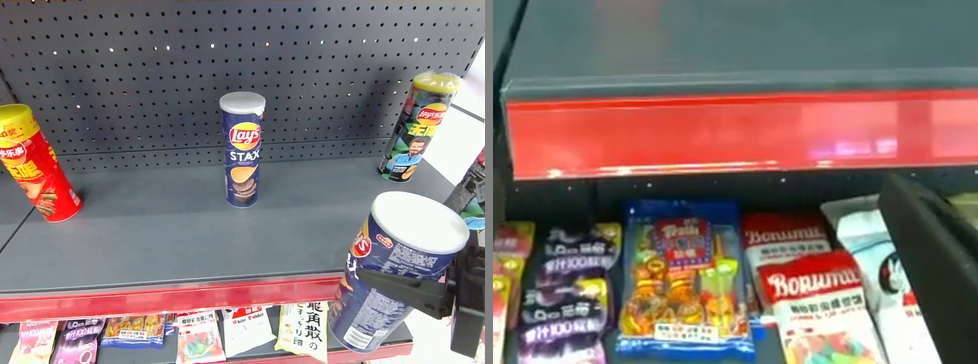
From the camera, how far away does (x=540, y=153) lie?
0.240 m

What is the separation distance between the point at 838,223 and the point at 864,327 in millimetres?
153

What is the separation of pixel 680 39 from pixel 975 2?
0.199 meters

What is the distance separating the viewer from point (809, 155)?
0.267 m

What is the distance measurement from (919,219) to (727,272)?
530mm

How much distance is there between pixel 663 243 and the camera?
64.0 cm

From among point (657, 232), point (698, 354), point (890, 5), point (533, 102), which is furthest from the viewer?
point (657, 232)

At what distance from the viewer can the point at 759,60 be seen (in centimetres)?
27.1

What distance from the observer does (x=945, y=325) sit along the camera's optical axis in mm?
102

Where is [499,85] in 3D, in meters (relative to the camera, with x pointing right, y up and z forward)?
(-0.126, 0.052, 0.248)

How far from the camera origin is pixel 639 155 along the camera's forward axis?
0.822ft

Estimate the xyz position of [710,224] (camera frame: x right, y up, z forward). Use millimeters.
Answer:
(-38, -60, 678)

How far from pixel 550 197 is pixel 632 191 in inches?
4.70

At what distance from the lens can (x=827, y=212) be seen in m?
0.726

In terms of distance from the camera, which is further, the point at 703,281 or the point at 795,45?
the point at 703,281

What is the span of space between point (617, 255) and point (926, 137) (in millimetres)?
463

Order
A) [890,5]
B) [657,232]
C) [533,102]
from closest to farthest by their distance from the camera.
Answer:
[533,102] < [890,5] < [657,232]

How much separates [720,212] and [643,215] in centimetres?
11.1

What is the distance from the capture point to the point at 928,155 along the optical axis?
0.915ft

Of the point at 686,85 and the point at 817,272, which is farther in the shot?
the point at 817,272

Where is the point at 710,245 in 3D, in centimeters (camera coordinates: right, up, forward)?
(-3.6, -8.6, 65.2)

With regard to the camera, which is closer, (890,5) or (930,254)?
(930,254)

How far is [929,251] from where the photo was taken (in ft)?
0.352
